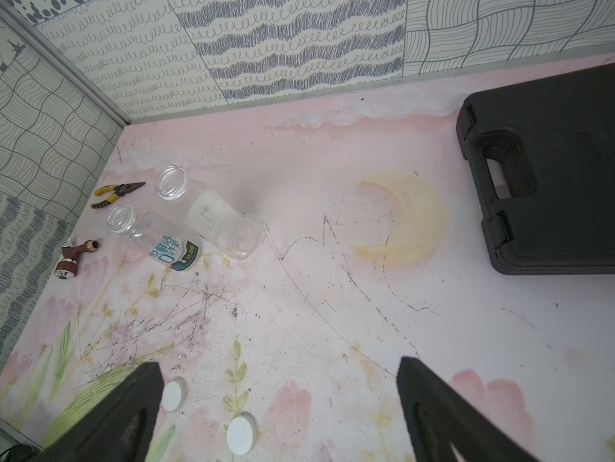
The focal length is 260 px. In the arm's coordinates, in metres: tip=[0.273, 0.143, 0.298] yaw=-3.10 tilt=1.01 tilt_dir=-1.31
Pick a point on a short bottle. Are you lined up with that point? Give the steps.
Short bottle: at (196, 207)
Going straight down, the gripper lands at: (350, 380)
Gap right in the image ~ -0.157 m
Gap up in the image ~ 0.179 m
Image right, in the arm's axes = (cos(yaw), sin(yaw)) = (cos(-3.10), sin(-3.10)) = (-0.999, -0.042)
Image up, in the arm's axes = (-sin(yaw), cos(yaw)) = (0.042, -0.999)
Move = gap right * image right + gap up * image up = -0.157 * (-0.999, -0.042) + 0.179 * (0.042, -0.999) = (0.164, -0.172) m
New position = tip + move = (0.273, 0.143) + (0.164, -0.172) = (0.437, -0.029) m
Distance to move = sqrt(0.164**2 + (-0.172)**2) = 0.238 m
Lined up (within 0.02 m)? 0.238 >= 0.02, so no
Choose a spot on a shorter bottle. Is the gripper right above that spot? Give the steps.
Shorter bottle: at (163, 239)
Going straight down, the gripper lands at: (350, 380)
Gap right in the image ~ -0.258 m
Gap up in the image ~ 0.179 m
Image right, in the arm's axes = (cos(yaw), sin(yaw)) = (cos(-3.10), sin(-3.10)) = (-0.999, -0.042)
Image up, in the arm's axes = (-sin(yaw), cos(yaw)) = (0.042, -0.999)
Move = gap right * image right + gap up * image up = -0.258 * (-0.999, -0.042) + 0.179 * (0.042, -0.999) = (0.265, -0.168) m
New position = tip + move = (0.273, 0.143) + (0.265, -0.168) = (0.538, -0.025) m
Distance to move = sqrt(0.265**2 + (-0.168)**2) = 0.314 m
Lined up (within 0.02 m)? 0.314 >= 0.02, so no
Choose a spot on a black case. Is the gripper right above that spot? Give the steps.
Black case: at (562, 129)
Going straight down, the gripper lands at: (350, 380)
Gap right in the image ~ 0.281 m
Gap up in the image ~ 0.242 m
Image right, in the arm's axes = (cos(yaw), sin(yaw)) = (cos(-3.10), sin(-3.10)) = (-0.999, -0.042)
Image up, in the arm's axes = (-sin(yaw), cos(yaw)) = (0.042, -0.999)
Move = gap right * image right + gap up * image up = 0.281 * (-0.999, -0.042) + 0.242 * (0.042, -0.999) = (-0.271, -0.254) m
New position = tip + move = (0.273, 0.143) + (-0.271, -0.254) = (0.002, -0.111) m
Distance to move = sqrt((-0.271)**2 + (-0.254)**2) = 0.371 m
Lined up (within 0.02 m)? 0.371 >= 0.02, so no
